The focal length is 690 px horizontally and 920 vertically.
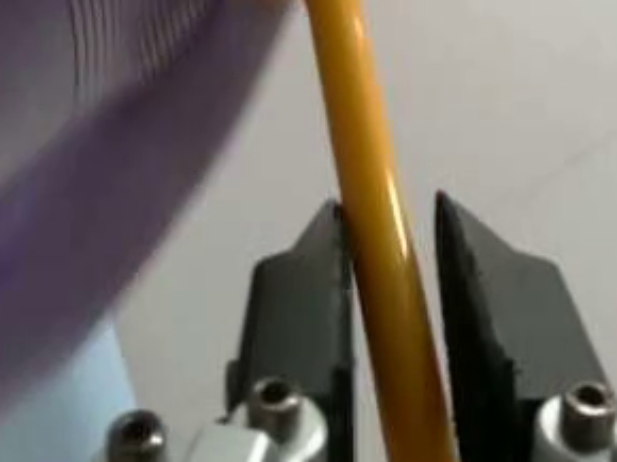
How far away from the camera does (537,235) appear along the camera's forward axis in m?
0.705

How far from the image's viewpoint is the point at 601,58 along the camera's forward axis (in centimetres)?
78.1

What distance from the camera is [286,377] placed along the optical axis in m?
0.093

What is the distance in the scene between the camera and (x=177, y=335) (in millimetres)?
710

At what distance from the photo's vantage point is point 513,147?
2.464 ft

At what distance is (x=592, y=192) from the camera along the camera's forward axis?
721mm

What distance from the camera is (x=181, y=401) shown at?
683mm

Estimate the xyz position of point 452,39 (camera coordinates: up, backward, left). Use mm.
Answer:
(168, -813, -168)

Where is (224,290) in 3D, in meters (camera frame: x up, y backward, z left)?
(-0.046, -0.725, 0.087)

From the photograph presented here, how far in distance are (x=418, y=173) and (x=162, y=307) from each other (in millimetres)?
290

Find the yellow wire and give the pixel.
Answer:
(388, 343)

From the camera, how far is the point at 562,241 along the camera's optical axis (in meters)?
0.702

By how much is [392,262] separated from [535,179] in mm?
656
